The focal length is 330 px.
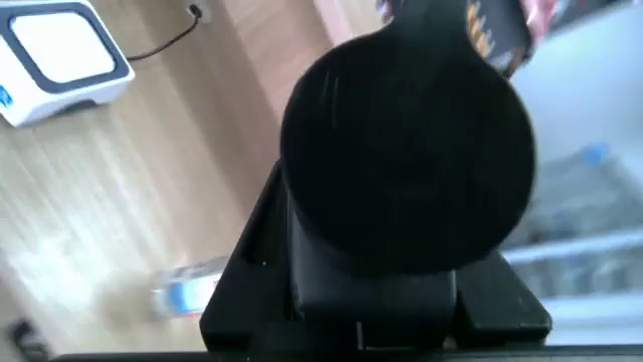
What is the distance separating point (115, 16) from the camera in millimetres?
425

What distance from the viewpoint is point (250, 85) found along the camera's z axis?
0.60 m

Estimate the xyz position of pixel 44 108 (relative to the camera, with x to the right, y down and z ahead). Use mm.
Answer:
(-280, -73, 331)

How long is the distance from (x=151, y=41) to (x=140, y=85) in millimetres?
74

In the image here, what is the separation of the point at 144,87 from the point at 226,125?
13.1 cm

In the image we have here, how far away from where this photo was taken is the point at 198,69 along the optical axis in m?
0.51

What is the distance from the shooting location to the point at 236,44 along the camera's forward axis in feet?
1.92

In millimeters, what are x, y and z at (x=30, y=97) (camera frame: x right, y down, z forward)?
(-283, -81, 319)

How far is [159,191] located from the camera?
16.64 inches

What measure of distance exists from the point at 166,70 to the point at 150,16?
0.08 meters

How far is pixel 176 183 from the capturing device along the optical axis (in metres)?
0.44

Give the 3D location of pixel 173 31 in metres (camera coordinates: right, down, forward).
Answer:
(-0.221, -0.224, 0.492)

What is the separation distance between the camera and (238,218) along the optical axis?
1.684 ft

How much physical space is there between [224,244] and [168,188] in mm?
114

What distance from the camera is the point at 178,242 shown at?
42.7cm

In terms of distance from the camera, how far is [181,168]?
1.485 feet
